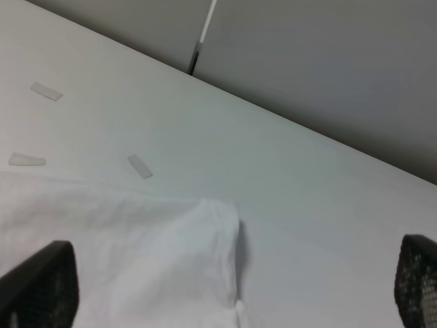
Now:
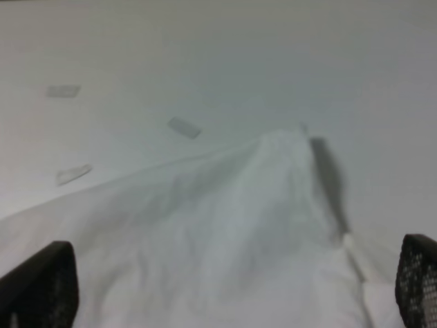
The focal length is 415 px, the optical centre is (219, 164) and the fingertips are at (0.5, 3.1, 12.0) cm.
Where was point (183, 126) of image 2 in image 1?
[139, 165]
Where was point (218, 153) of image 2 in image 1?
[161, 198]
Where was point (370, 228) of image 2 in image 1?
[258, 303]
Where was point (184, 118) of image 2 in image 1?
[142, 160]
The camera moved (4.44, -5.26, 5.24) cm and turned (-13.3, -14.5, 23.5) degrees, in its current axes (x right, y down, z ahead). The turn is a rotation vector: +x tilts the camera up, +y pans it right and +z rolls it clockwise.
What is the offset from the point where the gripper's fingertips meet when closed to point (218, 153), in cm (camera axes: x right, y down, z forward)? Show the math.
Same point in image 1: (161, 198)
Lens distortion: small
Without the rotation = (161, 198) rotated by (13.3, 14.5, -23.5) degrees = (263, 102)
Disparity in y = 102 - 153 = -51 px
Pixels from centre = 102 - 164 = -62 px
Depth = (focal length · move down - pixels from centre · move ahead) / disparity = (415 · (-5.26) - (-62) · 5.24) / (-51) = (-2182.9 - (-324.88)) / (-51) = -1858.02 / (-51) = 36.4 cm
Right of the camera = (x - centre x) · depth / focal length = (218 - 219) · 36.4 / 415 = -0.1 cm
Down from the camera = (y - centre y) · depth / focal length = (153 - 164) · 36.4 / 415 = -1.0 cm
Offset = (right, down, depth) - fingertips = (-0.1, -1.0, 36.4) - (0.5, 3.1, 12.0) = (-0.6, -4.1, 24.4) cm
Between the fingers? no
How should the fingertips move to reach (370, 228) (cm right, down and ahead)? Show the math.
Same point in image 1: (258, 303)
Lens distortion: small
Without the rotation = (258, 303) rotated by (13.3, 14.5, -23.5) degrees = (398, 161)
Disparity in y = 161 - 228 = -67 px
Pixels from centre = 161 - 164 = -3 px
Depth = (focal length · move down - pixels from centre · move ahead) / disparity = (415 · (-5.26) - (-3) · 5.24) / (-67) = (-2182.9 - (-15.72)) / (-67) = -2167.18 / (-67) = 32.3 cm
Right of the camera ≈ 11.5 cm
Down from the camera ≈ 4.9 cm
Offset = (right, down, depth) - fingertips = (11.5, 4.9, 32.3) - (0.5, 3.1, 12.0) = (11.0, 1.8, 20.3) cm
Between the fingers? no
